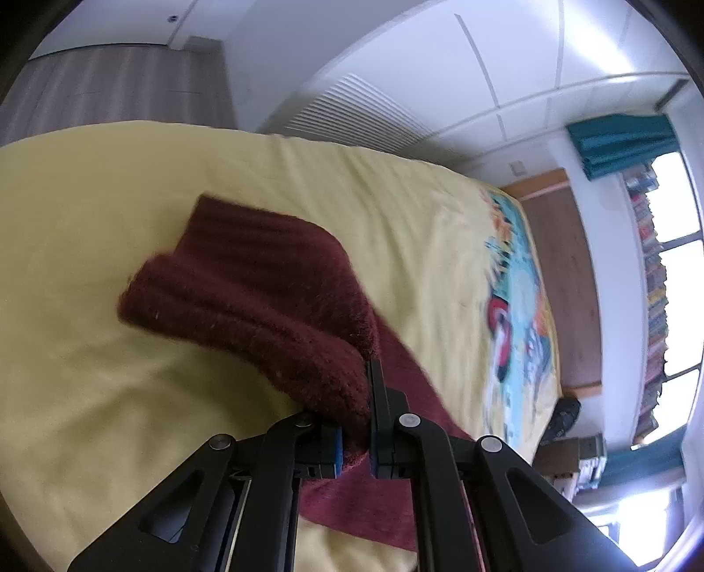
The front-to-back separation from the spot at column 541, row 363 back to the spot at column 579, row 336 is 0.20 m.
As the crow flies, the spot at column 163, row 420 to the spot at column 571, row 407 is 2.09 m.
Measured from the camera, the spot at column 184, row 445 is 0.10 m away.
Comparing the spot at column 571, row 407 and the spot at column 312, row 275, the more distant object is the spot at column 571, row 407.
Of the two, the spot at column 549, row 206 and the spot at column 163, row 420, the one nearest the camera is the spot at column 163, row 420.
